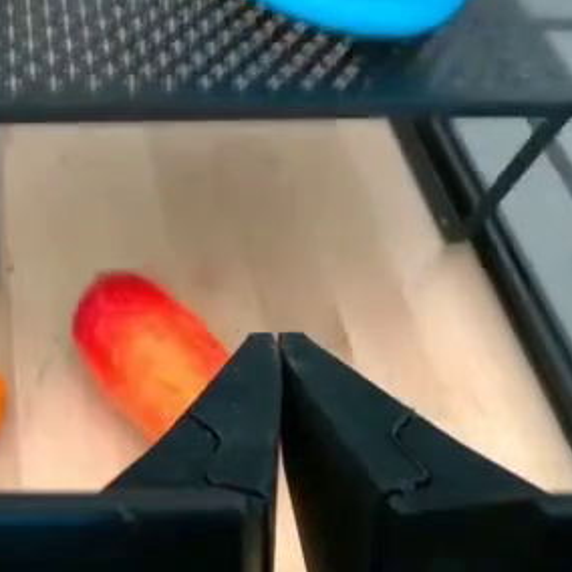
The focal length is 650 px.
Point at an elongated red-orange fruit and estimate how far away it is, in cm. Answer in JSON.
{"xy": [152, 351], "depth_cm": 30.0}
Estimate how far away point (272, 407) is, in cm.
7.7
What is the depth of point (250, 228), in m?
0.414
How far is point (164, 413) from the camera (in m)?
0.296
